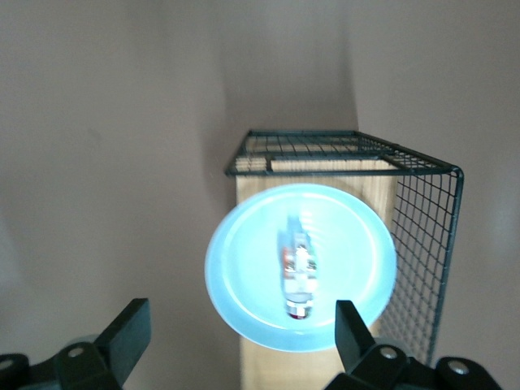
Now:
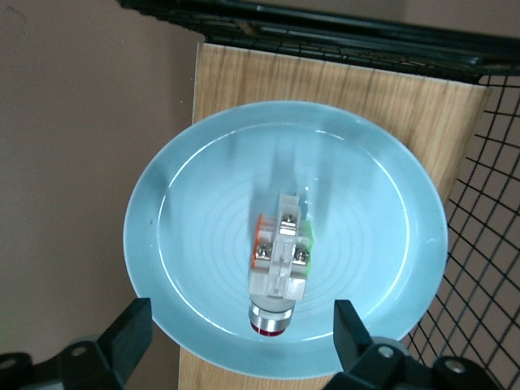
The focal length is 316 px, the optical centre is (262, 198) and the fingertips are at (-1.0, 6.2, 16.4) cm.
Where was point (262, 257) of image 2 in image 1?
[290, 270]
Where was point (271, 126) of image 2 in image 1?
[283, 198]
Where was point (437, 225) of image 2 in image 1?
[386, 237]
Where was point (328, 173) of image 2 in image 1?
[319, 217]
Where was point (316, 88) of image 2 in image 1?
[304, 177]
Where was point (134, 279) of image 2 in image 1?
[214, 299]
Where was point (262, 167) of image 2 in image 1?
[281, 220]
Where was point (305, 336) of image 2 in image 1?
[322, 317]
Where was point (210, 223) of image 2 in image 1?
[255, 256]
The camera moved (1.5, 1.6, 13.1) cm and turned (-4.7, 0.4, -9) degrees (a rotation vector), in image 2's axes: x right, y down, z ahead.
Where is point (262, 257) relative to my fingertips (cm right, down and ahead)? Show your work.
Match in image 1: (290, 270)
Lens distortion: small
Corrected for the turn = (290, 270) rotated by (4.7, -0.4, 9) degrees = (278, 246)
Shift in x = 278 - 262 = 16 px
Pixels from centre = 278 - 262 = 16 px
Depth = (focal length × move right - pixels from centre × move ahead) / shift = (316 × 1.5 - 16 × 13.1) / 16 = (474 - 209.6) / 16 = 264.4 / 16 = 16.5 cm
Right of the camera = (x - centre x) × depth / focal length = (262 - 262) × 16.5 / 316 = 0.0 cm
Down from the camera = (y - centre y) × depth / focal length = (257 - 198) × 16.5 / 316 = 3.1 cm
From the fingertips = (right, down, depth) - fingertips = (0.0, 3.1, 16.5) - (-1.0, 6.2, 16.4) = (1.0, -3.1, 0.1) cm
Between the fingers? no
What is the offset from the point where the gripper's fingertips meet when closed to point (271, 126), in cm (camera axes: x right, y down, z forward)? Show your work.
Match in image 1: (283, 198)
Lens distortion: small
Corrected for the turn = (283, 198) rotated by (4.7, -0.4, 9) degrees = (283, 175)
Shift in y = 175 - 126 = 49 px
Pixels from centre = 175 - 198 = -23 px
Depth = (focal length × move down - pixels from centre × move ahead) / shift = (316 × 1.6 - (-23) × 13.1) / 49 = (505.6 - (-301.3)) / 49 = 806.9 / 49 = 16.5 cm
Right of the camera = (x - centre x) × depth / focal length = (271 - 262) × 16.5 / 316 = 0.5 cm
Down from the camera = (y - centre y) × depth / focal length = (126 - 198) × 16.5 / 316 = -3.8 cm
From the fingertips = (right, down, depth) - fingertips = (0.5, -3.8, 16.5) - (-1.0, 6.2, 16.4) = (1.5, -10.0, 0.1) cm
Between the fingers? no
